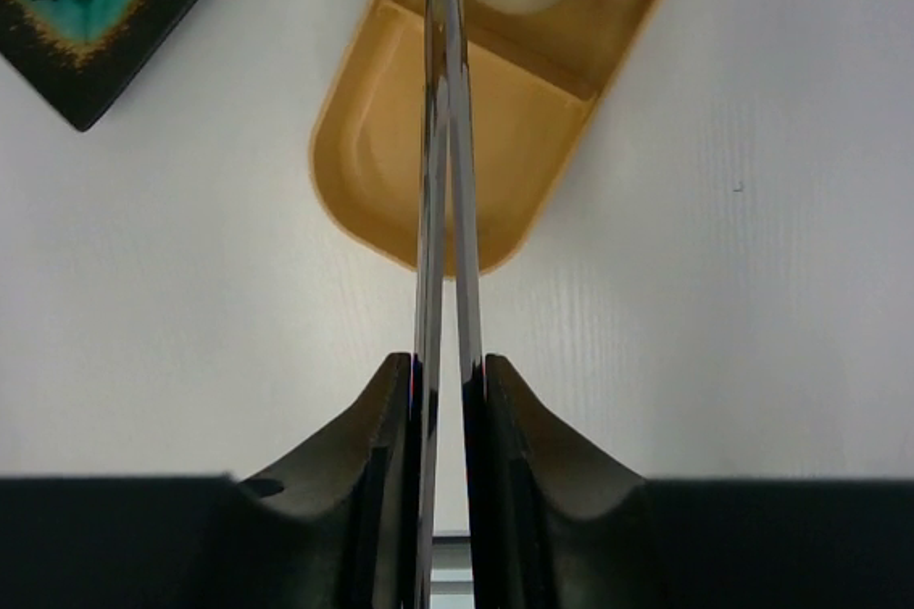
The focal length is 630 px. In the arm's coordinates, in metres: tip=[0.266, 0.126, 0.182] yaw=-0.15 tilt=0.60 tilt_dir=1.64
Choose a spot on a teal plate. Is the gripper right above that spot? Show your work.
Teal plate: at (79, 44)
Where the gripper would land: (500, 239)
Offset right in the image ~ -0.201 m
Offset up in the image ~ 0.089 m
Image right, in the arm's axes = (cos(yaw), sin(yaw)) = (cos(-0.15), sin(-0.15)) = (0.989, -0.149)
Image up, in the arm's axes = (-sin(yaw), cos(yaw)) = (0.149, 0.989)
Move = offset right * image right + offset up * image up = -0.201 * (0.989, -0.149) + 0.089 * (0.149, 0.989) = (-0.186, 0.118) m
New position = tip + move = (0.266, 0.126) + (-0.186, 0.118) = (0.080, 0.244) m
Length of the move = sqrt((-0.186)**2 + 0.118**2) = 0.220 m
Lined up (within 0.02 m)? 0.220 >= 0.02, so no
